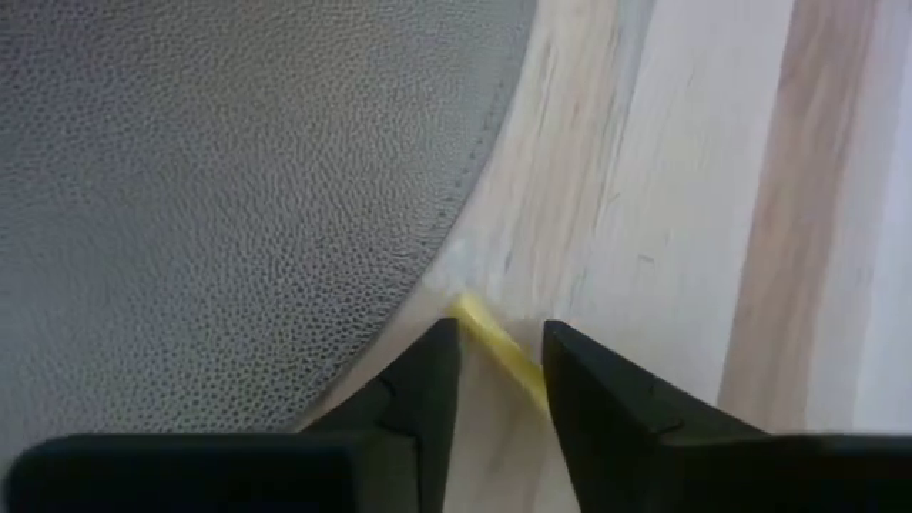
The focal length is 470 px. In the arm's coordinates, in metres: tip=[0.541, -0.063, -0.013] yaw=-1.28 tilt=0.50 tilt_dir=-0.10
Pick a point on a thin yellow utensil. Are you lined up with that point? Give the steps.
Thin yellow utensil: at (492, 342)
Where the gripper would land: (498, 337)
Offset right in the image: about -0.001 m
Offset up in the image: about -0.001 m
Image right, in the arm's axes = (cos(yaw), sin(yaw)) = (cos(-1.28), sin(-1.28)) = (0.287, -0.958)
Image up, in the arm's axes = (-sin(yaw), cos(yaw)) = (0.958, 0.287)
Move = offset right * image right + offset up * image up = -0.001 * (0.287, -0.958) + (-0.001) * (0.958, 0.287) = (-0.001, 0.001) m
Target = tip + move = (0.541, -0.063) + (-0.001, 0.001) = (0.540, -0.062) m
Length of the move = sqrt((-0.001)^2 + 0.001^2) = 0.001 m
Lined up (within 0.02 m)? 0.001 < 0.02, so yes
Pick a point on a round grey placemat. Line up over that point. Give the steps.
Round grey placemat: at (215, 187)
Where the gripper would land: (498, 337)
Offset right in the image: about -0.066 m
Offset up in the image: about 0.034 m
Image right, in the arm's axes = (cos(yaw), sin(yaw)) = (cos(-1.28), sin(-1.28)) = (0.287, -0.958)
Image up, in the arm's axes = (-sin(yaw), cos(yaw)) = (0.958, 0.287)
Move = offset right * image right + offset up * image up = -0.066 * (0.287, -0.958) + 0.034 * (0.958, 0.287) = (0.014, 0.073) m
Target = tip + move = (0.541, -0.063) + (0.014, 0.073) = (0.555, 0.010) m
Length of the move = sqrt(0.014^2 + 0.073^2) = 0.074 m
Lined up before the move (within 0.02 m)? 0.074 >= 0.02, so no
